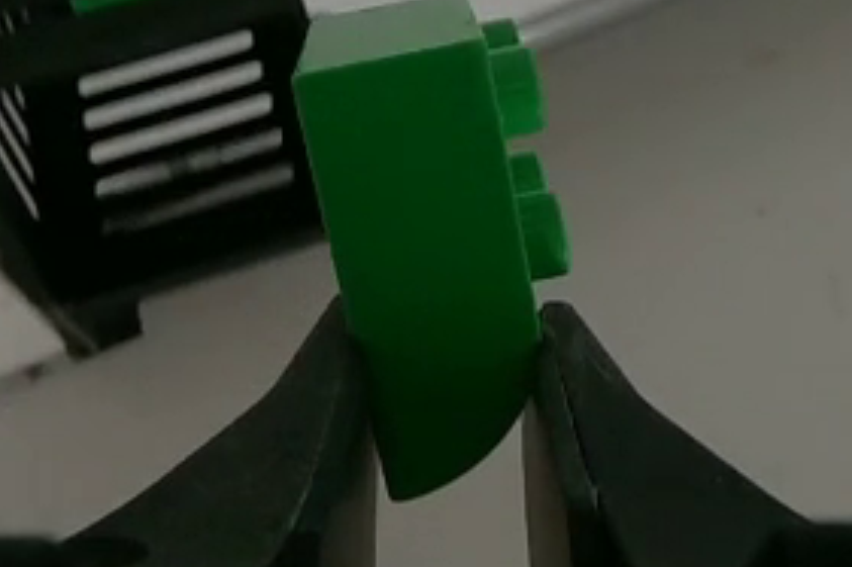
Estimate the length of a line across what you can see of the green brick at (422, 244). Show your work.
True span ≈ 2.4 cm
Edge pixels: (335, 264), (560, 213)
Span in pixels = √((560 − 335)² + (264 − 213)²) = 231 px
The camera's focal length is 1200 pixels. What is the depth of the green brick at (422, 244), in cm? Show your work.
Distance from the camera = focal length × true span / span in pixels = 1200 × 2.4 / 231 = 12.5 cm
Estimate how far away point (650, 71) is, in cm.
48.4
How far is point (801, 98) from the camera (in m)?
0.464
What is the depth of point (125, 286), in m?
0.295
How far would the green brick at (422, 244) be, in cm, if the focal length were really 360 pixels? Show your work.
Distance from the camera = focal length × true span / span in pixels = 360 × 2.4 / 231 = 3.7 cm
